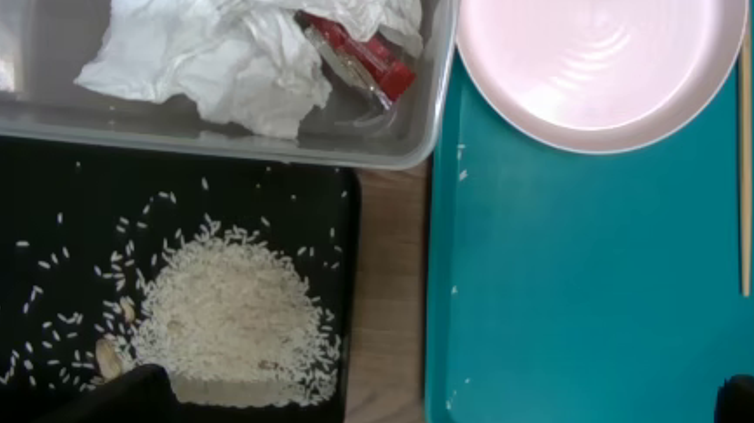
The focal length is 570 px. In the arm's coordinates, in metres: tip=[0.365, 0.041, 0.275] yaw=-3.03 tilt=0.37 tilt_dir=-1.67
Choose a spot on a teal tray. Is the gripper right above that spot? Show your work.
Teal tray: pixel (594, 326)
Going straight down, the gripper lands at: (413, 209)
Offset right in the image ≈ 0.126 m
Offset up in the image ≈ -0.082 m
Image right, in the arm's axes = (cos(yaw), sin(yaw)) = (cos(-3.03), sin(-3.03)) = (-0.994, -0.111)
Image up, in the arm's axes = (-sin(yaw), cos(yaw)) = (0.111, -0.994)
Move = offset right × image right + offset up × image up = 0.126 × (-0.994, -0.111) + (-0.082) × (0.111, -0.994) = (-0.134, 0.068) m
Target = tip + move = (0.365, 0.041) + (-0.134, 0.068) = (0.231, 0.109) m
Length of the move = √((-0.134)² + 0.068²) = 0.150 m
Lined up (within 0.02 m)? 0.150 ≥ 0.02, so no
